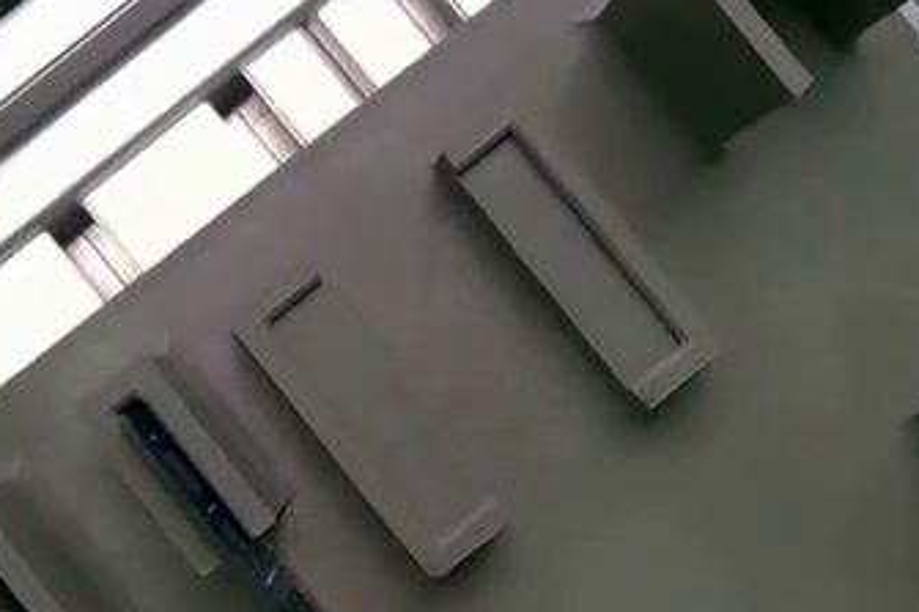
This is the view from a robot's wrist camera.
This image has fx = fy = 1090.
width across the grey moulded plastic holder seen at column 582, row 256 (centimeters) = 2
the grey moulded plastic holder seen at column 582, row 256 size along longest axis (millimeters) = 54
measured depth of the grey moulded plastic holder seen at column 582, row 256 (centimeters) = 19
